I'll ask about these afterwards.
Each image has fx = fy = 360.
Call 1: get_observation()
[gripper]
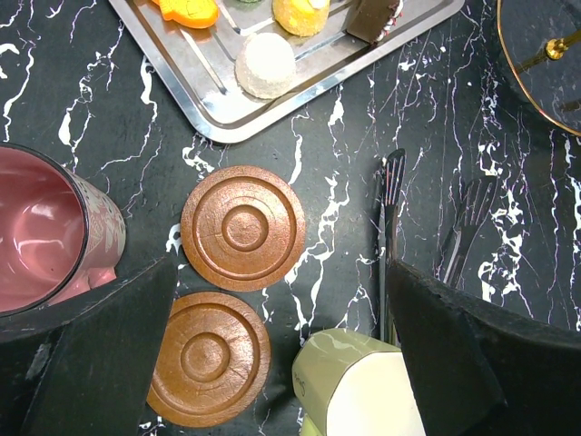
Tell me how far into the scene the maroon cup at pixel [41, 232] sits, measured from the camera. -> The depth of the maroon cup at pixel [41, 232] is 27.3 cm.
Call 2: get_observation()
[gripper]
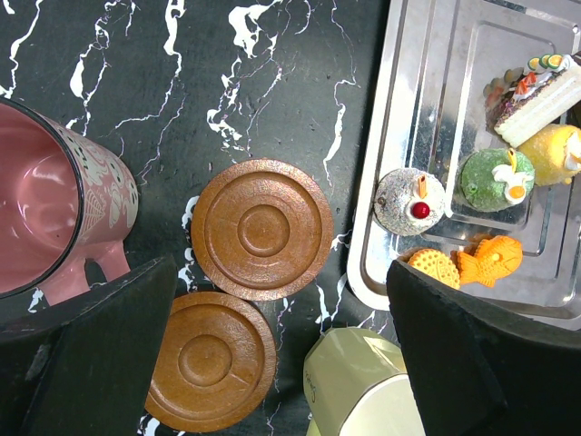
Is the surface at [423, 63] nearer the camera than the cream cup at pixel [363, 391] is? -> No.
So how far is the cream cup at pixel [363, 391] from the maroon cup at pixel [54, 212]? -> Measured point to point, the cream cup at pixel [363, 391] and the maroon cup at pixel [54, 212] are 23.3 cm apart.
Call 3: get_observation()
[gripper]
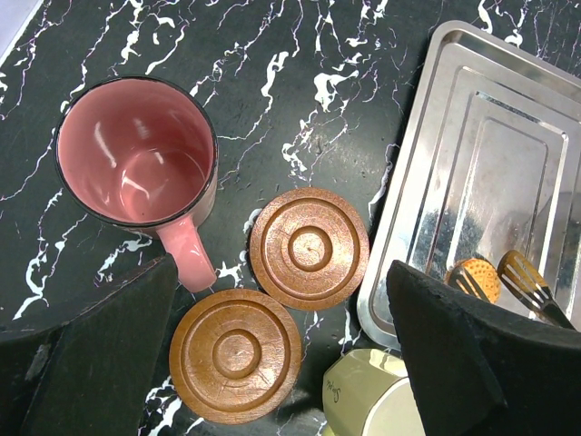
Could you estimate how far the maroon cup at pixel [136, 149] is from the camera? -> The image puts the maroon cup at pixel [136, 149] at a depth of 28.5 cm.
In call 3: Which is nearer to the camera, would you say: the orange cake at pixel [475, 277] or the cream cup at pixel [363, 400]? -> Between the cream cup at pixel [363, 400] and the orange cake at pixel [475, 277], the nearer to the camera turns out to be the cream cup.
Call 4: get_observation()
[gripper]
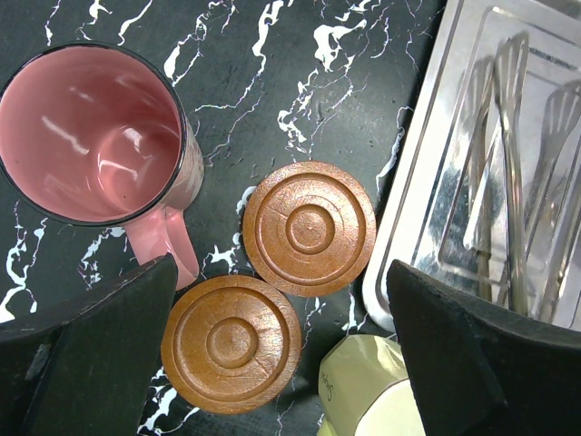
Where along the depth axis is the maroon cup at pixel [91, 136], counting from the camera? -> The range from the camera to the maroon cup at pixel [91, 136] is 24.0 cm.
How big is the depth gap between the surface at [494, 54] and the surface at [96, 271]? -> The camera's distance to the surface at [494, 54] is greater than its distance to the surface at [96, 271] by 4.9 cm.
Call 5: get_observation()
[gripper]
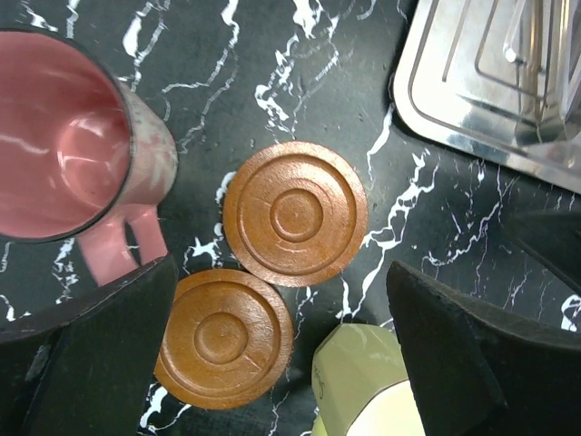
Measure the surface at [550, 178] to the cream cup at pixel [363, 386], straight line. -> The direct distance between the surface at [550, 178] and the cream cup at pixel [363, 386] works out to 25.0 cm.
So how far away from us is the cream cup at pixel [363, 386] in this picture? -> In this image, the depth of the cream cup at pixel [363, 386] is roughly 19.3 cm.
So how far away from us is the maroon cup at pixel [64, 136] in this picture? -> In this image, the depth of the maroon cup at pixel [64, 136] is roughly 23.7 cm.
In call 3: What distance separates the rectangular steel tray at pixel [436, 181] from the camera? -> The rectangular steel tray at pixel [436, 181] is at a depth of 36.0 cm.
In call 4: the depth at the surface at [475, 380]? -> The depth at the surface at [475, 380] is 8.1 cm.
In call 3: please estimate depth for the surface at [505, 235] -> The distance between the lens and the surface at [505, 235] is 36.9 cm.
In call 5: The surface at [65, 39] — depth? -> Measured from the camera, the surface at [65, 39] is 13.8 cm away.
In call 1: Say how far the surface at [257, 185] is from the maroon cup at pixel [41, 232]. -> The maroon cup at pixel [41, 232] lies at a distance from the surface at [257, 185] of about 17.5 cm.
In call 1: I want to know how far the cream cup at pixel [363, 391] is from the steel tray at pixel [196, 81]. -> A straight line from the cream cup at pixel [363, 391] to the steel tray at pixel [196, 81] would be 28.1 cm long.
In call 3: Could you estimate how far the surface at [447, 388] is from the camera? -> Looking through the camera, the surface at [447, 388] is about 9.5 cm away.
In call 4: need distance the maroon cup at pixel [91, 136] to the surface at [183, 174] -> Going straight from the maroon cup at pixel [91, 136] to the surface at [183, 174] covers 10.7 cm.
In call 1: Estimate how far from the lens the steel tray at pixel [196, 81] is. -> The steel tray at pixel [196, 81] has a depth from the camera of 31.9 cm.
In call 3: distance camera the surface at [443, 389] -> The depth of the surface at [443, 389] is 9.7 cm.
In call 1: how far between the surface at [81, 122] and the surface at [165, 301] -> The distance from the surface at [81, 122] to the surface at [165, 301] is 22.8 cm.
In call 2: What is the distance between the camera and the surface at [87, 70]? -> The estimated depth of the surface at [87, 70] from the camera is 25.6 cm.
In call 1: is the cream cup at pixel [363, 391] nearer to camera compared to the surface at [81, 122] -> Yes.
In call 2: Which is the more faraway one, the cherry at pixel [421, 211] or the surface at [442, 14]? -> Comparing how far the cherry at pixel [421, 211] and the surface at [442, 14] are from the camera, the farther is the surface at [442, 14].
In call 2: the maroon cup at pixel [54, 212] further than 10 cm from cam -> Yes.
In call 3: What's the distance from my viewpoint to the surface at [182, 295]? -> In camera coordinates, the surface at [182, 295] has a depth of 30.1 cm.
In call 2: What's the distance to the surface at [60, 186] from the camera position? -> The depth at the surface at [60, 186] is 25.0 cm.
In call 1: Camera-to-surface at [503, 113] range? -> The distance from the camera to the surface at [503, 113] is 40.5 cm.
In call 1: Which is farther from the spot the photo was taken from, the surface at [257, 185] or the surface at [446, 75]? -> Of the surface at [257, 185] and the surface at [446, 75], the more distant from the viewpoint is the surface at [446, 75].
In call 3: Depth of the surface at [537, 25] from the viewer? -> From where the picture was taken, the surface at [537, 25] is about 41.2 cm away.
